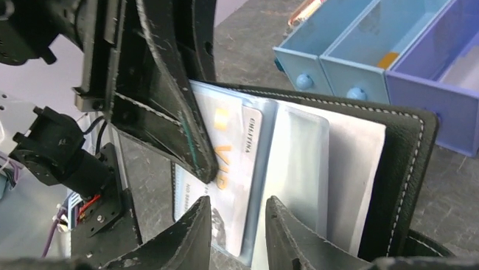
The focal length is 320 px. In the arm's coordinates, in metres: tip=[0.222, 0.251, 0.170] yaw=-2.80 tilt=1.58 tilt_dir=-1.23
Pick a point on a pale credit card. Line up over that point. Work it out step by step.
Pale credit card: pixel (225, 172)
Going straight down, the gripper lands at: (257, 221)
Gap right in the picture ≈ -0.011 m
Gap up in the picture ≈ 0.026 m
Picture right, in the arm's axes = (cos(yaw), sin(yaw)) = (cos(-2.80), sin(-2.80)) = (-0.942, -0.335)
Picture up, in the arm's axes = (-sin(yaw), cos(yaw)) = (0.335, -0.942)
Move = gap right × picture right + gap up × picture up = -0.011 × (-0.942, -0.335) + 0.026 × (0.335, -0.942) = (0.019, -0.021) m
New position = tip + move = (0.222, 0.251) + (0.019, -0.021) = (0.241, 0.230) m
Length of the move = √(0.019² + (-0.021)²) = 0.028 m
Lined up already (within 0.02 m)? 0.028 ≥ 0.02, so no
